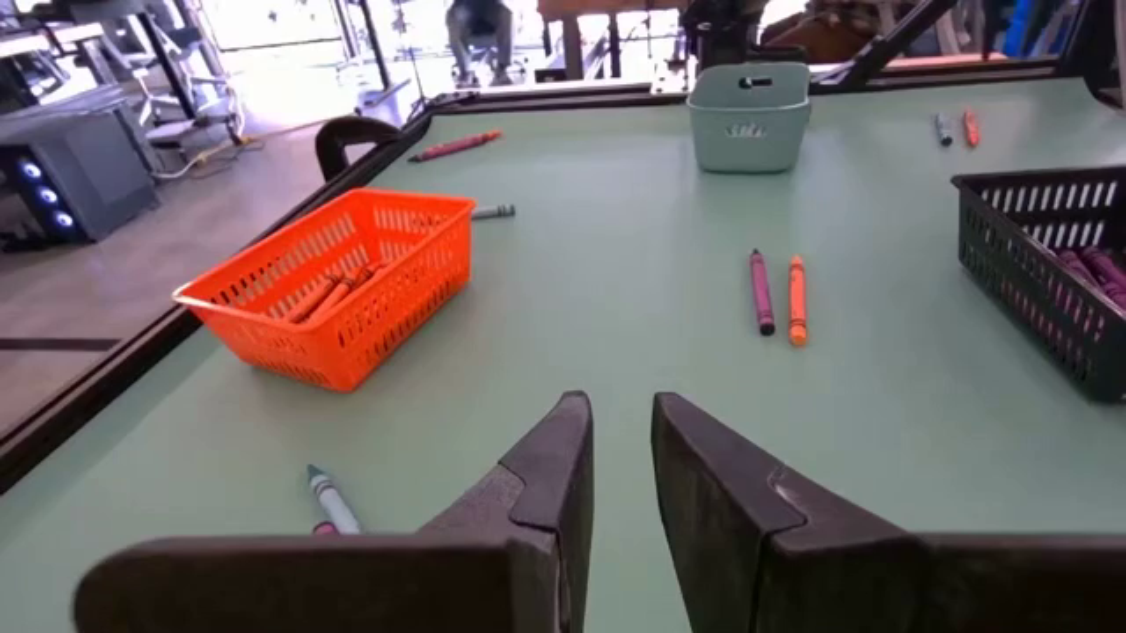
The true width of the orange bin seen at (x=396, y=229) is 17.1 cm.
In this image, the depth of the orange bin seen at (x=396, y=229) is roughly 44.0 cm.
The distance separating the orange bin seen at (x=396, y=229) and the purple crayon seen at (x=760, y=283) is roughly 27.2 cm.
